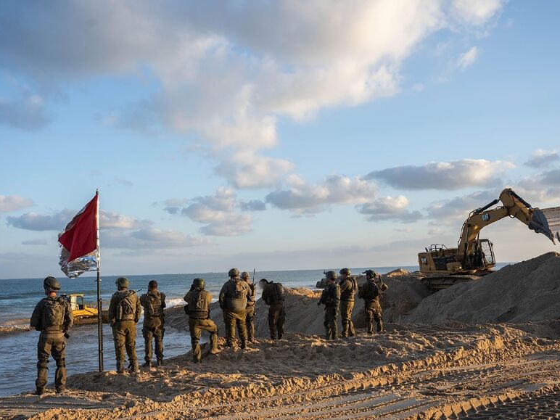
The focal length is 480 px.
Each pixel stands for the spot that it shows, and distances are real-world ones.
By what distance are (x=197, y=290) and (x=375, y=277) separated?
20.6 feet

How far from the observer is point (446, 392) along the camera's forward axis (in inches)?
288

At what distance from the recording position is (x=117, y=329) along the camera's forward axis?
28.9 ft

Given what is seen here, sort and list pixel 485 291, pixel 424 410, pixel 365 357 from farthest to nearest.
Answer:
pixel 485 291
pixel 365 357
pixel 424 410

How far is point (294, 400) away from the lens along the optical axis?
698 centimetres

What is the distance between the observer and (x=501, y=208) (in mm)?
20201

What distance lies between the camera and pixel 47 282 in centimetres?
789

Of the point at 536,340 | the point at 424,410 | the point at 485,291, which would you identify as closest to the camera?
the point at 424,410

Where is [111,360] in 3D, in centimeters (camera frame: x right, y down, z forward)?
(-487, 434, 1371)

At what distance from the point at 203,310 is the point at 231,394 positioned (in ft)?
9.59

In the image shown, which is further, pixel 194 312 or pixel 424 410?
pixel 194 312

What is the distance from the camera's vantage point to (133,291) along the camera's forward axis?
30.0ft

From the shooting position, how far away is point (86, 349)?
56.5 ft

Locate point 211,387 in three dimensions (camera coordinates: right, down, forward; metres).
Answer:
(-1.07, 2.79, 7.44)

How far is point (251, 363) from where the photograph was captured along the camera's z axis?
9.50 metres

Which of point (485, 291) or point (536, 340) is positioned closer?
point (536, 340)

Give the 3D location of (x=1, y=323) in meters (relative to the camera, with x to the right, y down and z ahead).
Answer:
(-18.72, 7.63, 31.92)

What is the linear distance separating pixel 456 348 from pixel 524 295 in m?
8.83

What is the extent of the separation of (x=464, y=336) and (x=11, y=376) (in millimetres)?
11755

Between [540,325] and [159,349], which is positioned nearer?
[159,349]

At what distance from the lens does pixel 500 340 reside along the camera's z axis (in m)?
10.9

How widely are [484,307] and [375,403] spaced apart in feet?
39.6

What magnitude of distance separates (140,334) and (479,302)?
13.6 meters
